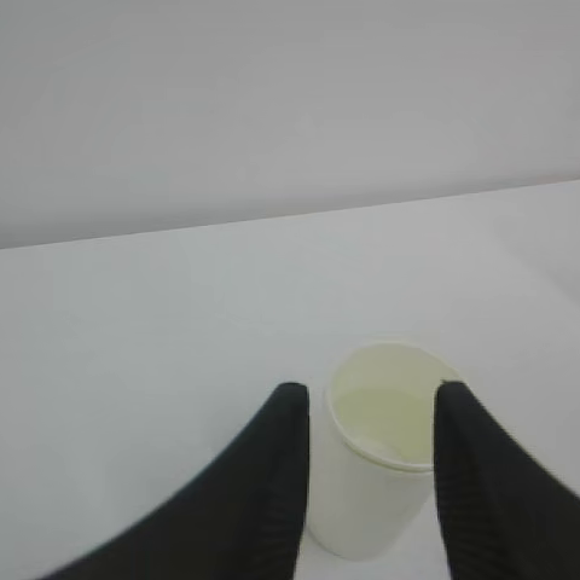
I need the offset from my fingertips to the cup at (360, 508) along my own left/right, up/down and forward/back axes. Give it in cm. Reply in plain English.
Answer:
Head 0.4 cm left, 11.7 cm down and 10.4 cm forward.
